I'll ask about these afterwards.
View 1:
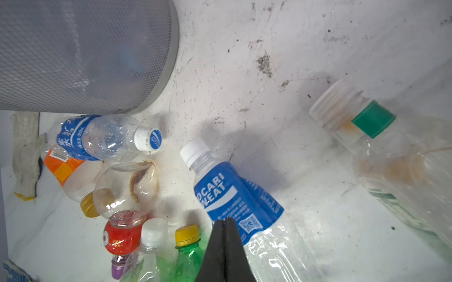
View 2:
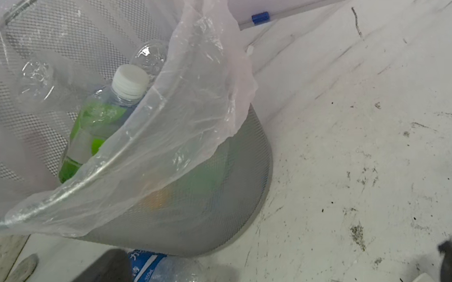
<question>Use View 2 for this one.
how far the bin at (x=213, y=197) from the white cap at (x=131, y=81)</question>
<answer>About 13.9 cm</answer>
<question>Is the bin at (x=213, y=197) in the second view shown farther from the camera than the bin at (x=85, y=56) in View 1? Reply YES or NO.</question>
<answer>YES</answer>
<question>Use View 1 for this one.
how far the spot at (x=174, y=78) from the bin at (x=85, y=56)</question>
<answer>About 10.6 cm</answer>
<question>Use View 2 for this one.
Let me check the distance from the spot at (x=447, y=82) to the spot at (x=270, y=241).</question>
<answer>About 32.1 cm</answer>
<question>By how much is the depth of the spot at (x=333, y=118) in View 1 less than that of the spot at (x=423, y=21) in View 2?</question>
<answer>33.2 cm</answer>
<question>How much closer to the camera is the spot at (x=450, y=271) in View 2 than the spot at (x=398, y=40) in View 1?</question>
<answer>5.9 cm</answer>
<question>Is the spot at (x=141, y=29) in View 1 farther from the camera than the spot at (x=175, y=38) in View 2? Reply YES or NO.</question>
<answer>NO</answer>
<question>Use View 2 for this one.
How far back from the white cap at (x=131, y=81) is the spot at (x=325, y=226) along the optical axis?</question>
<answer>About 8.0 cm</answer>
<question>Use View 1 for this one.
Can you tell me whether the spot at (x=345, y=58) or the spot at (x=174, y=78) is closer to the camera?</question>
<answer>The spot at (x=345, y=58)</answer>
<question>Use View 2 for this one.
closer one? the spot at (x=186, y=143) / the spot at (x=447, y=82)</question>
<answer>The spot at (x=186, y=143)</answer>
